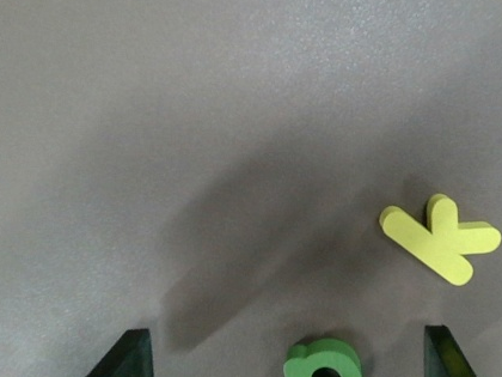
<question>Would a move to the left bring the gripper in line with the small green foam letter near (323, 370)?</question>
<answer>No</answer>
